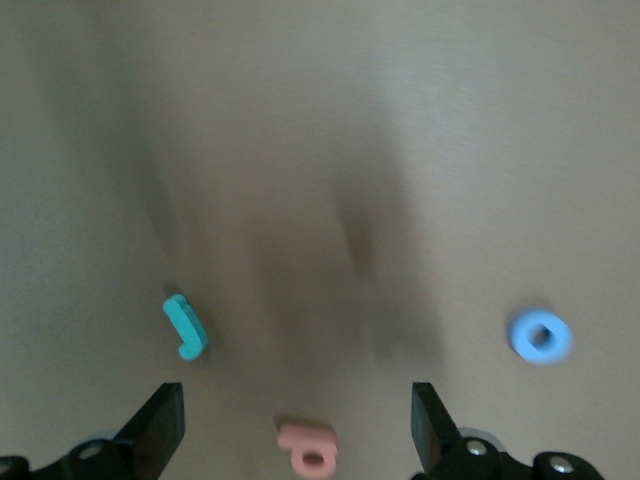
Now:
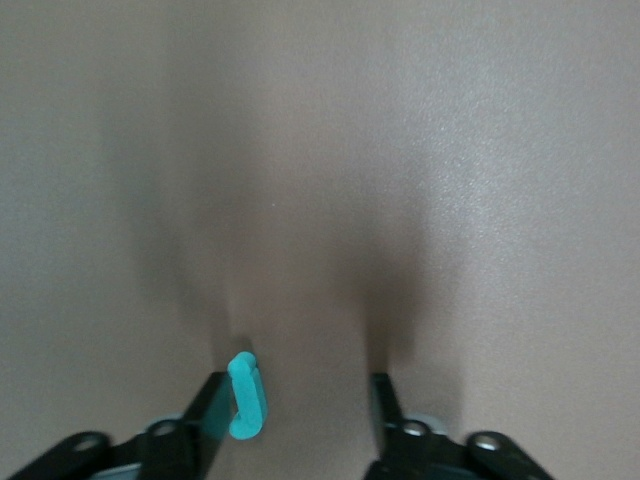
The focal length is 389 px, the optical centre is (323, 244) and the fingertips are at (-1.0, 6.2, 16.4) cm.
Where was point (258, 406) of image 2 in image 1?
[196, 332]
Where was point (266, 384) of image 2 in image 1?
[200, 313]
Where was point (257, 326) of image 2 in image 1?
[181, 271]
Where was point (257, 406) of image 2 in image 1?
[195, 333]
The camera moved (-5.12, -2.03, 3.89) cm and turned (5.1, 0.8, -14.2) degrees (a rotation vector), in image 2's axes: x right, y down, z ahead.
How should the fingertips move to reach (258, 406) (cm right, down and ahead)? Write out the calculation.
Same point in image 1: (196, 332)
Lens distortion: small
With the camera's turn undone = (196, 332) rotated by (-5.1, -0.8, 14.2) degrees = (165, 334)
Disparity in x = 165 - 258 = -93 px
Pixels from centre = 165 - 323 = -158 px
Depth = (focal length × move right - pixels from centre × move ahead) / disparity = (389 × (-5.12) - (-158) × 3.89) / (-93) = (-1991.68 - (-614.62)) / (-93) = -1377.06 / (-93) = 14.8 cm
Right of the camera = (x - centre x) × depth / focal length = (258 - 323) × 14.8 / 389 = -2.5 cm
Down from the camera = (y - centre y) × depth / focal length = (406 - 244) × 14.8 / 389 = 6.2 cm
Offset = (right, down, depth) - fingertips = (-2.5, 6.2, 14.8) - (-1.0, 6.2, 16.4) = (-1.5, 0.0, -1.6) cm
Between the fingers? yes
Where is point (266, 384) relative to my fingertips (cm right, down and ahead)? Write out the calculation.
Same point in image 1: (200, 313)
Lens distortion: small
With the camera's turn undone = (200, 313) rotated by (-5.1, -0.8, 14.2) degrees = (174, 315)
Disparity in x = 174 - 266 = -92 px
Pixels from centre = 174 - 323 = -149 px
Depth = (focal length × move right - pixels from centre × move ahead) / disparity = (389 × (-5.12) - (-149) × 3.89) / (-92) = (-1991.68 - (-579.61)) / (-92) = -1412.07 / (-92) = 15.3 cm
Right of the camera = (x - centre x) × depth / focal length = (266 - 323) × 15.3 / 389 = -2.2 cm
Down from the camera = (y - centre y) × depth / focal length = (384 - 244) × 15.3 / 389 = 5.5 cm
Offset = (right, down, depth) - fingertips = (-2.2, 5.5, 15.3) - (-1.0, 6.2, 16.4) = (-1.2, -0.7, -1.1) cm
Between the fingers? yes
